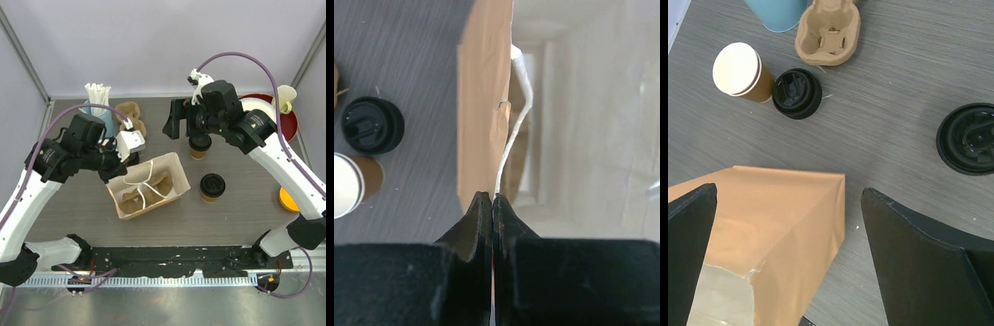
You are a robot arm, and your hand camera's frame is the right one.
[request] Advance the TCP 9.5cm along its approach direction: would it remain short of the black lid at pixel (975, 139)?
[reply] yes
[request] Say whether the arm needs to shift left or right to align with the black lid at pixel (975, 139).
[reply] right
